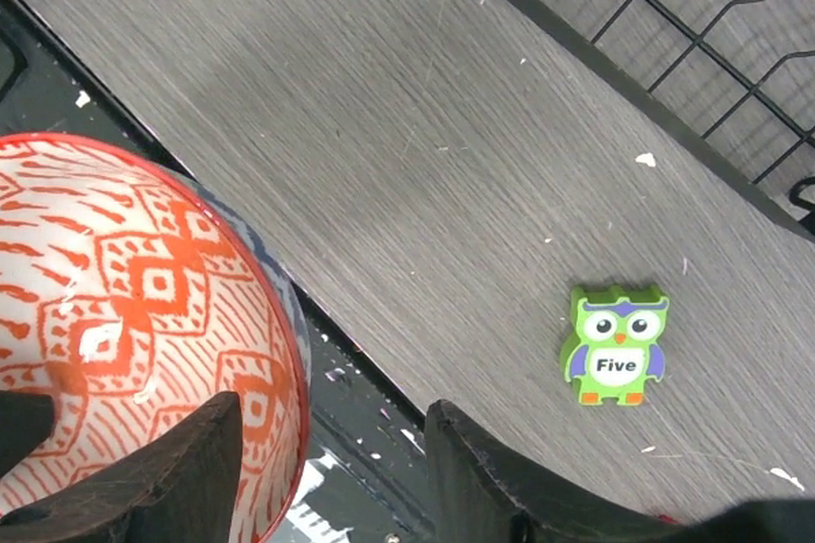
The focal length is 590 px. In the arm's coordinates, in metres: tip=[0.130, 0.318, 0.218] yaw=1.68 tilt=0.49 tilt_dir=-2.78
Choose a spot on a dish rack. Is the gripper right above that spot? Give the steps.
Dish rack: at (781, 82)
Spot straight below the gripper: (385, 226)
Error right in the picture ≈ 0.189 m
Error up in the picture ≈ 0.077 m
Picture right, in the arm's axes = (cos(yaw), sin(yaw)) = (cos(1.68), sin(1.68)) = (-0.109, 0.994)
Picture up, in the arm's axes = (-sin(yaw), cos(yaw)) = (-0.994, -0.109)
Move = error right × picture right + error up × picture up = 0.189 × (-0.109, 0.994) + 0.077 × (-0.994, -0.109) = (-0.097, 0.179) m
Target = tip + move = (0.130, 0.318) + (-0.097, 0.179) = (0.033, 0.497) m
Length of the move = √((-0.097)² + 0.179²) = 0.204 m
Lined up (within 0.02 m)? 0.204 ≥ 0.02, so no
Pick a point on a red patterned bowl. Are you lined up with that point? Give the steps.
Red patterned bowl: at (83, 292)
Spot straight below the gripper: (385, 226)
Error right in the picture ≈ -0.080 m
Error up in the picture ≈ 0.018 m (measured in the arm's xy plane; from this camera angle, the point appears below the landing spot)
Picture right, in the arm's axes = (cos(yaw), sin(yaw)) = (cos(1.68), sin(1.68)) = (-0.109, 0.994)
Picture up, in the arm's axes = (-sin(yaw), cos(yaw)) = (-0.994, -0.109)
Move = error right × picture right + error up × picture up = -0.080 × (-0.109, 0.994) + 0.018 × (-0.994, -0.109) = (-0.009, -0.081) m
Target = tip + move = (0.130, 0.318) + (-0.009, -0.081) = (0.121, 0.237) m
Length of the move = √((-0.009)² + (-0.081)²) = 0.081 m
Lined up (within 0.02 m)? 0.081 ≥ 0.02, so no
